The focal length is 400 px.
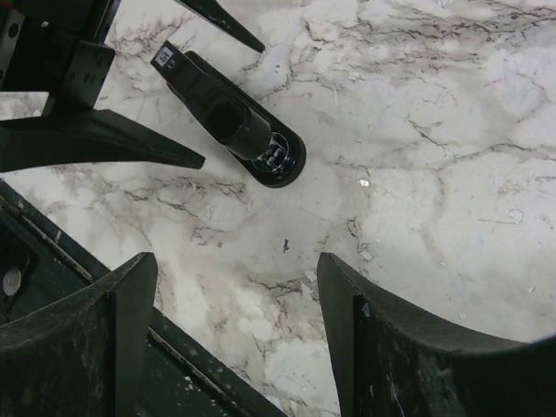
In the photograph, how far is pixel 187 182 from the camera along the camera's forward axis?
31.7cm

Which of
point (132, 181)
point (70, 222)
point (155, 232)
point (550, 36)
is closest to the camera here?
point (550, 36)

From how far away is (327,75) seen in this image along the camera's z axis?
279 mm

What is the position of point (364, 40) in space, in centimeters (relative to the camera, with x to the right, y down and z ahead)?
(5.8, -11.3, 27.2)

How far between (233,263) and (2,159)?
0.531ft

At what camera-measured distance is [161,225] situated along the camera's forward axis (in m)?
0.32

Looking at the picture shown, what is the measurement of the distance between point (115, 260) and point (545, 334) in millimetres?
303

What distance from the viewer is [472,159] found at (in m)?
0.23

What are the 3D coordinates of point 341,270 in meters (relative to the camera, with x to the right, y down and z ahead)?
(0.019, 0.018, 0.119)

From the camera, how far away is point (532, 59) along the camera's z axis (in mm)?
225

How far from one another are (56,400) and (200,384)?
227mm

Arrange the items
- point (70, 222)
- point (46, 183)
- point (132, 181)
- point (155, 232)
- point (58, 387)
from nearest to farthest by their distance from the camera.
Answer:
point (58, 387)
point (155, 232)
point (132, 181)
point (70, 222)
point (46, 183)

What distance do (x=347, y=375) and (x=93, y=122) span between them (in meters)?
0.18

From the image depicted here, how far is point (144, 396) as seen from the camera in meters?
0.29

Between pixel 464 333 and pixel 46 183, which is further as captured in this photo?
pixel 46 183

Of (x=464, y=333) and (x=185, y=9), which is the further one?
(x=185, y=9)

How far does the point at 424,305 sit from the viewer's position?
8.81 inches

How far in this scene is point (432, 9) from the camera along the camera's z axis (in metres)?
0.25

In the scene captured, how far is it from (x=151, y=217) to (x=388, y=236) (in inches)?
7.58

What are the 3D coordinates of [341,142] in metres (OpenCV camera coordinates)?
(0.041, -0.043, 0.265)

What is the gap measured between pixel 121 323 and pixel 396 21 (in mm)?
251

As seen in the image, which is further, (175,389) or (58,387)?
(175,389)

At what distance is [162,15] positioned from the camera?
14.56 inches
